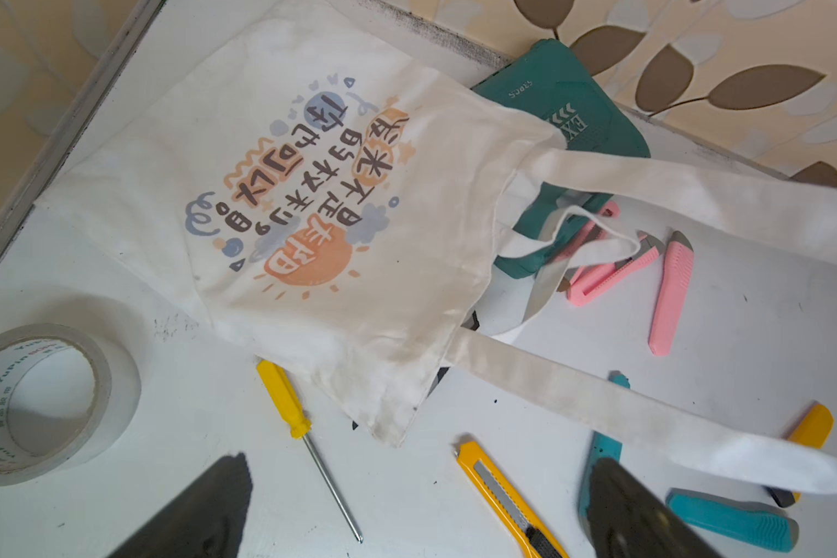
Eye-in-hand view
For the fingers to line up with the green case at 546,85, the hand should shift 15.1 centimetres to the right.
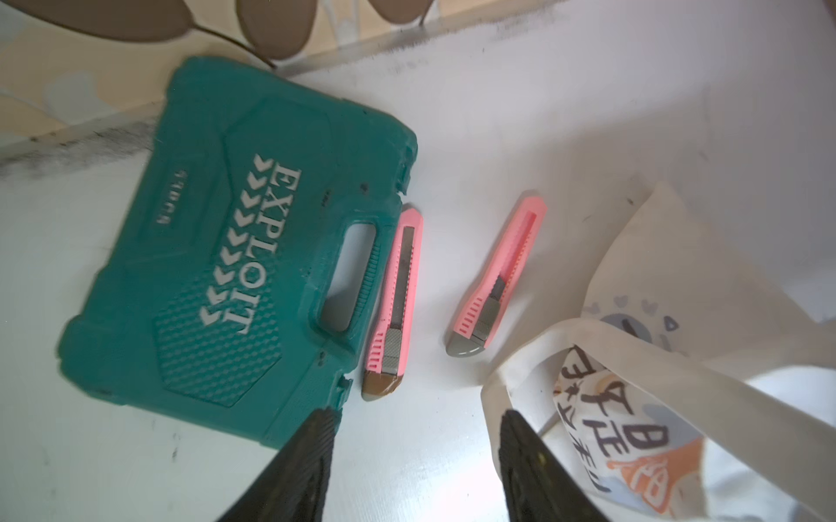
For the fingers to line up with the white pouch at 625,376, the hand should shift 11.8 centimetres to the right.
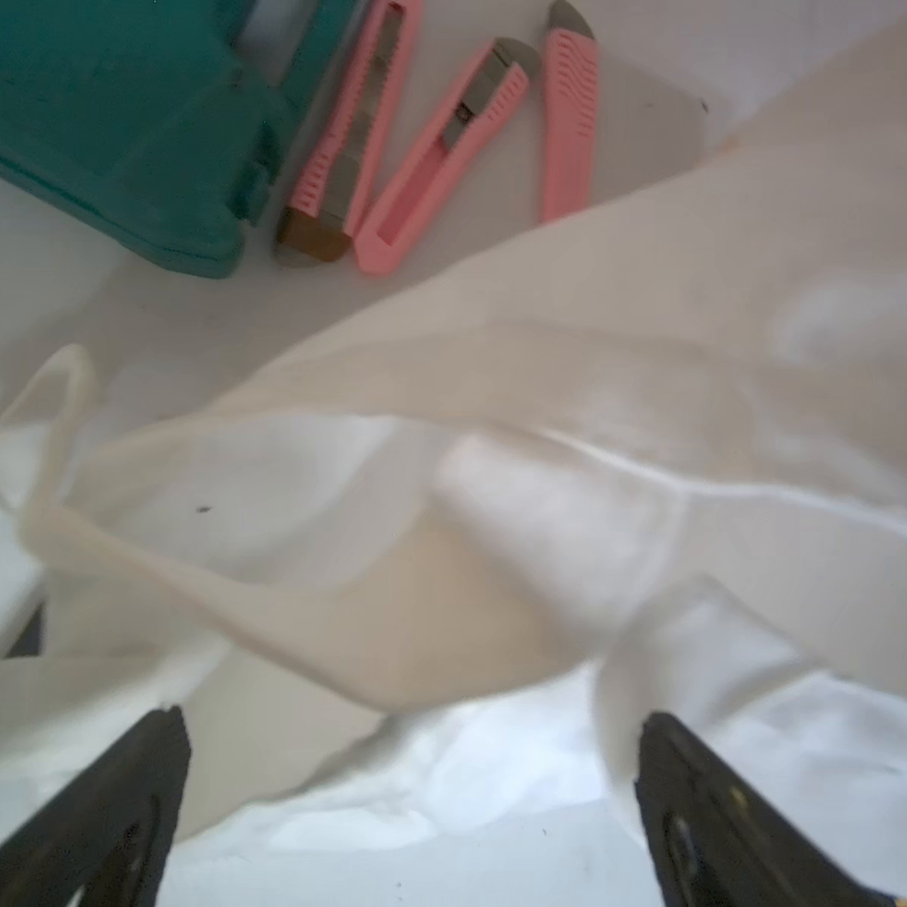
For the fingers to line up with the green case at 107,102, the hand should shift 10.8 centimetres to the left.
